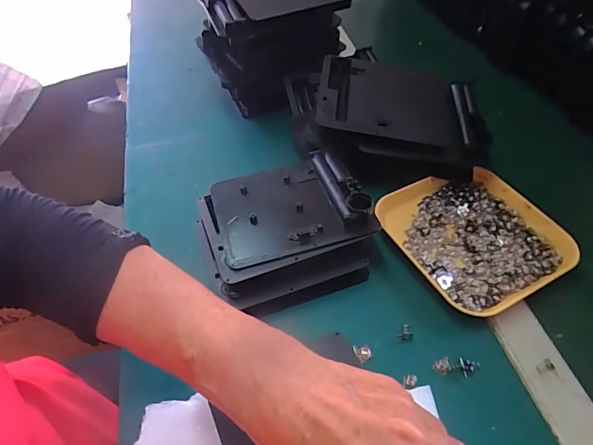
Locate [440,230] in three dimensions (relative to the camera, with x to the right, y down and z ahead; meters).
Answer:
(0.139, 0.007, 0.407)

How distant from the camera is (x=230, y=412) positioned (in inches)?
8.79

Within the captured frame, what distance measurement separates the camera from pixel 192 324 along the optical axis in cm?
23.8

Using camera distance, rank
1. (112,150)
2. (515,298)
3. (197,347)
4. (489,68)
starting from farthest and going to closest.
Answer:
1. (112,150)
2. (489,68)
3. (515,298)
4. (197,347)

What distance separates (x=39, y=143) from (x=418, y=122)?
0.882 m

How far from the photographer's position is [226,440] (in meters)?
0.280

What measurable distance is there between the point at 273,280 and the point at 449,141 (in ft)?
0.731

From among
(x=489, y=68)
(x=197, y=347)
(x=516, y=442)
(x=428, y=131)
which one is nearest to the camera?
(x=197, y=347)

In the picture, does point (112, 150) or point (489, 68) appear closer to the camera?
point (489, 68)

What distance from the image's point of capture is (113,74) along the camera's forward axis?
33.52 inches

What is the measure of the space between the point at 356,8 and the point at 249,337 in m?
0.893

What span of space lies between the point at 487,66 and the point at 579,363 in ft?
1.456

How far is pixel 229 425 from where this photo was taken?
0.282 metres

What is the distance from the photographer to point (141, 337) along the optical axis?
0.782ft

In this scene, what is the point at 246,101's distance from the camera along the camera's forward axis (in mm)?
542

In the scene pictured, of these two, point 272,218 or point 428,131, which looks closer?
point 272,218

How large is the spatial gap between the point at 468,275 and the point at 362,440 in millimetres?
217

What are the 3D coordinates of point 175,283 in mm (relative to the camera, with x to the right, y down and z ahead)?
(-74, 37, 254)

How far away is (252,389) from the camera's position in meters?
0.219

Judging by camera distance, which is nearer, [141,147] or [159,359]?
[159,359]

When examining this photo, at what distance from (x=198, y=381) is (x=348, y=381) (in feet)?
0.270

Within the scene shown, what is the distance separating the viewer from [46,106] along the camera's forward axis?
877 millimetres

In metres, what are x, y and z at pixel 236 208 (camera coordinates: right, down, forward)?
(-0.056, -0.013, 0.385)
